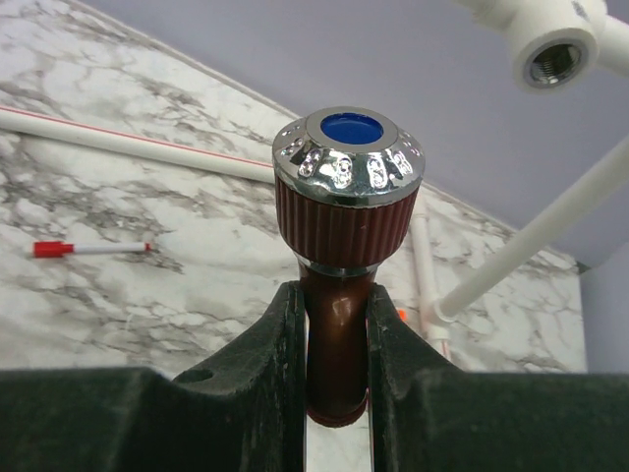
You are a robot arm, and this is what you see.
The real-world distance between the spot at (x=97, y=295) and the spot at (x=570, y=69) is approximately 44.3 centimeters.
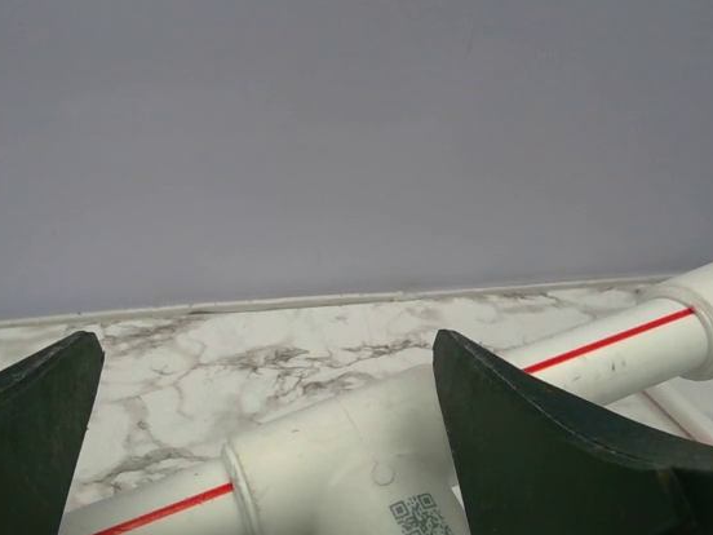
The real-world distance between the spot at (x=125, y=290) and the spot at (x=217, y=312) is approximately 11.7 centimeters.
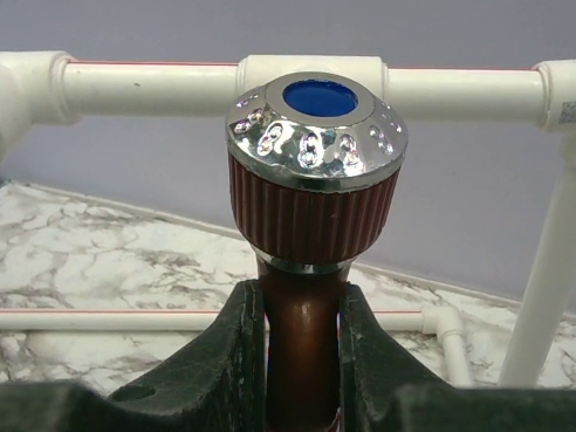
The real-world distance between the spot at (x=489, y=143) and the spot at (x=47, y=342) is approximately 56.1 centimeters.
